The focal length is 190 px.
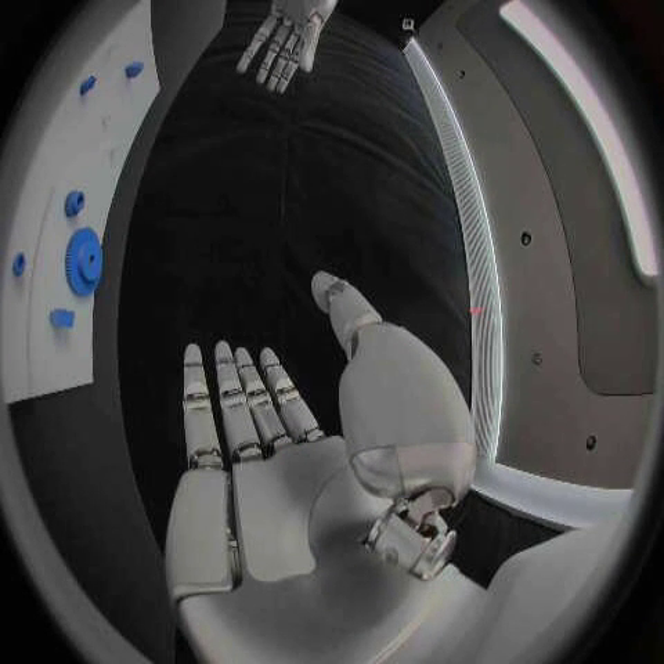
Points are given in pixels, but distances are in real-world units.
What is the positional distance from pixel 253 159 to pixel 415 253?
75.5cm

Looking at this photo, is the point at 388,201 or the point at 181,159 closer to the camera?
the point at 181,159

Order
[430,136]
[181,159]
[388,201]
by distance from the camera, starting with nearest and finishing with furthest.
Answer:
1. [181,159]
2. [388,201]
3. [430,136]

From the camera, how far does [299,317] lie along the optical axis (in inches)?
23.04

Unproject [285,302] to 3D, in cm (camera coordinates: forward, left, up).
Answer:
(57.7, 12.8, 7.2)

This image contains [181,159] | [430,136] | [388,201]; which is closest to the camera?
[181,159]

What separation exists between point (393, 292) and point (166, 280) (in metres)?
0.80

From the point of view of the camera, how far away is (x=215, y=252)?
52.4cm

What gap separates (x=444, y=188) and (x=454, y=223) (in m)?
0.21

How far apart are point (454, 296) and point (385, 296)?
455 mm

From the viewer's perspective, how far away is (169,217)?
18.60 inches

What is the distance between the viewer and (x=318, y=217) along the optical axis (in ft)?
2.09

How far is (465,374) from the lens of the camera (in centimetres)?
81.2

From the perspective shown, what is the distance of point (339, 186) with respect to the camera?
2.232 ft

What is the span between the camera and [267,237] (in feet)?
1.90

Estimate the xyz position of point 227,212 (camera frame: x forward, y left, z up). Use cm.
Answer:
(54.5, 34.1, 32.8)

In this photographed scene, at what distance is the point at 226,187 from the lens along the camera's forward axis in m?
0.55

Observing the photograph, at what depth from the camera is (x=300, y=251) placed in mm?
607

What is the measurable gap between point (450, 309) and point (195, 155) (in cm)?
125.7

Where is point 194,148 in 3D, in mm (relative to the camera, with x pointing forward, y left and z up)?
(505, 534, 590)

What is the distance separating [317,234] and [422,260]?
493 millimetres

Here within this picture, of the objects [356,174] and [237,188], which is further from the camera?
[356,174]

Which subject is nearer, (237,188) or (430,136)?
(237,188)
